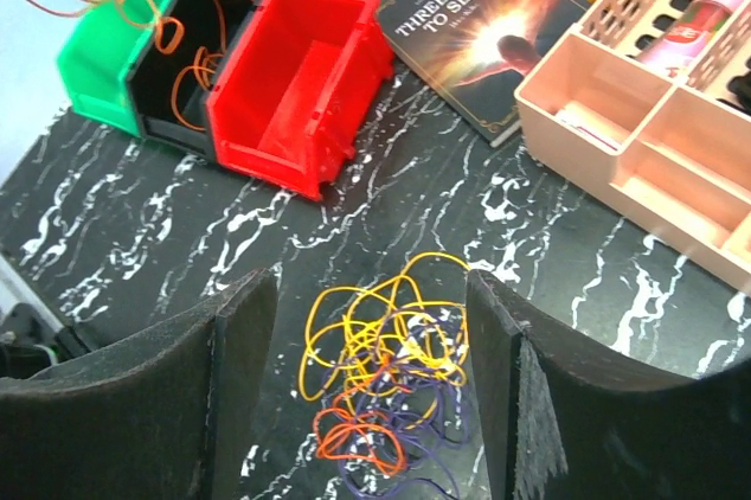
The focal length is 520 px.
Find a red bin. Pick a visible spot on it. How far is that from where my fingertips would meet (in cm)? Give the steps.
Where the fingertips would meet: at (366, 281), depth ~ 14.9 cm
Red bin: at (307, 68), depth ~ 54.0 cm
Ahead = object depth - fingertip depth = 54.0 - 14.9 = 39.1 cm
Right of the fingertips ~ -8.4 cm
Down from the fingertips ~ -17.9 cm
Total distance = sqrt(ahead**2 + right**2 + down**2) = sqrt(39.1**2 + (-8.4)**2 + (-17.9)**2) = 43.8 cm
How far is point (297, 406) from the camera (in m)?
0.427
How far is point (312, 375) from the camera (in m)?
0.433
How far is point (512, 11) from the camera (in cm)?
47.2
